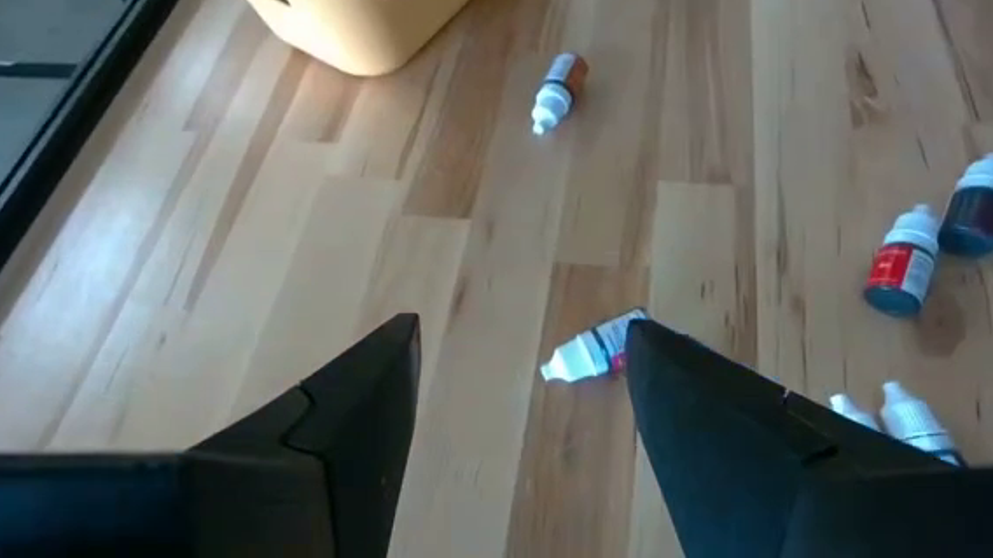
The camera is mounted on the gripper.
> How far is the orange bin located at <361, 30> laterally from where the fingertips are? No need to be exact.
left: 3 in
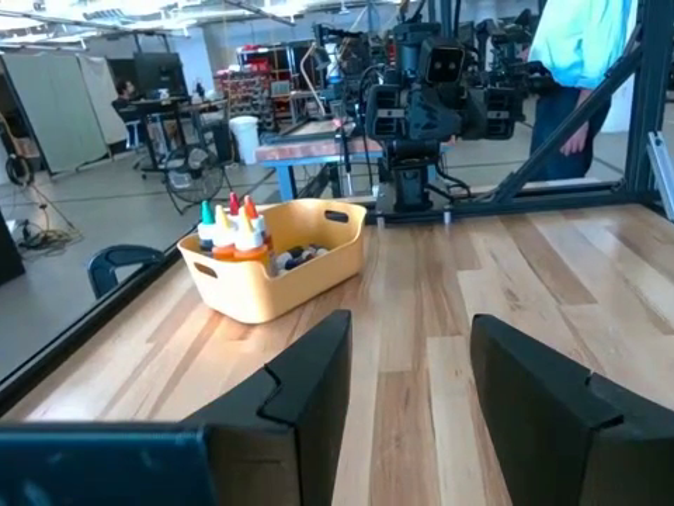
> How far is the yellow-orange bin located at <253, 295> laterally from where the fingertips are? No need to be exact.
left: 6 in
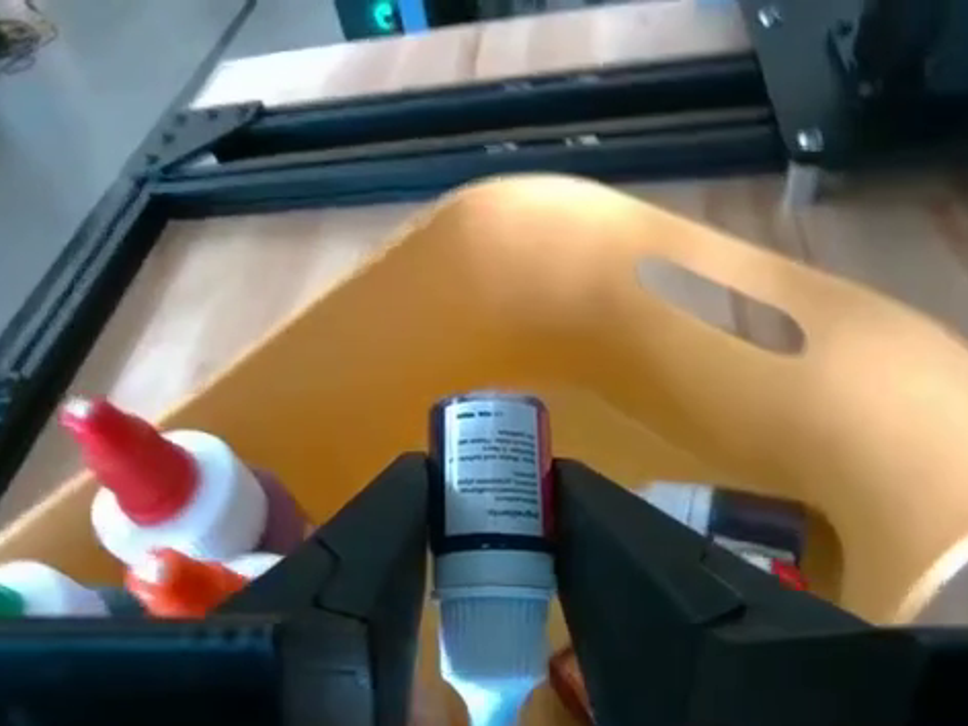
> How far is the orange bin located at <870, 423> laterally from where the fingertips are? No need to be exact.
right: 3 in
